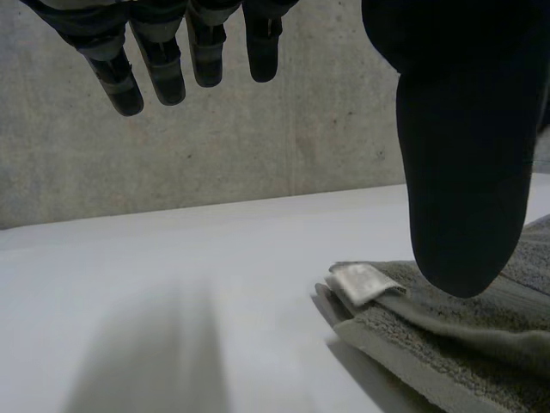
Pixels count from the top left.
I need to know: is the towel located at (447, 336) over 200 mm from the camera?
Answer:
No.
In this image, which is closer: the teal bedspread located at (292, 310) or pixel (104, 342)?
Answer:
I don't see a teal bedspread.
